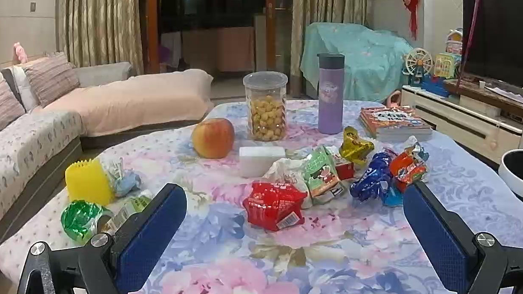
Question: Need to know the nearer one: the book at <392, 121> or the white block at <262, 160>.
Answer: the white block

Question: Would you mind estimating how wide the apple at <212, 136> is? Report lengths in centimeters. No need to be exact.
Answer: approx. 9 cm

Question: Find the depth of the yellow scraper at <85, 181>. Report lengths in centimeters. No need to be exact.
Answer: approx. 31 cm

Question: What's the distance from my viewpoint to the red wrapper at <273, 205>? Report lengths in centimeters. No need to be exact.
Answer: approx. 31 cm

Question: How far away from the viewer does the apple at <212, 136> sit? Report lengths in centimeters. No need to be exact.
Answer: approx. 50 cm

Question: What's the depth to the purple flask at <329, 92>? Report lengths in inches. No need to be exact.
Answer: approx. 25 in

